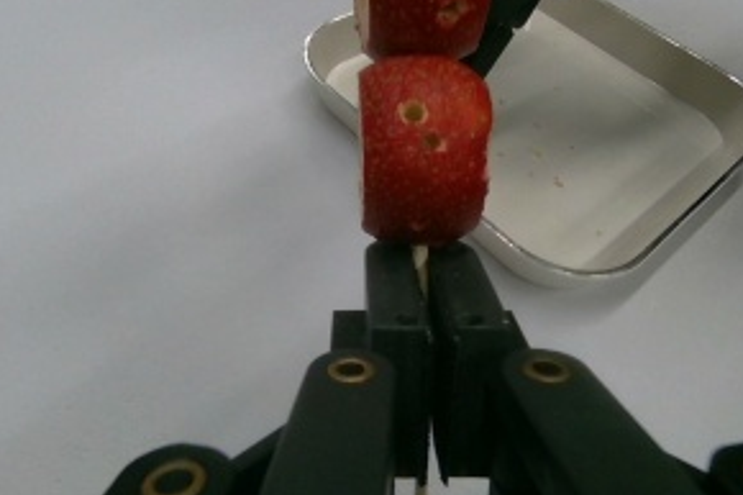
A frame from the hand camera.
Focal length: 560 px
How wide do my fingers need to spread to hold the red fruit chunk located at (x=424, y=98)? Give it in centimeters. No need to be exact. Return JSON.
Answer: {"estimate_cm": 2}
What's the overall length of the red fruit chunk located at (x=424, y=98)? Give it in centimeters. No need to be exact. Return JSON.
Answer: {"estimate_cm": 3}
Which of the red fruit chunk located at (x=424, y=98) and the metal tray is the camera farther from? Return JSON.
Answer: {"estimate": "metal tray"}
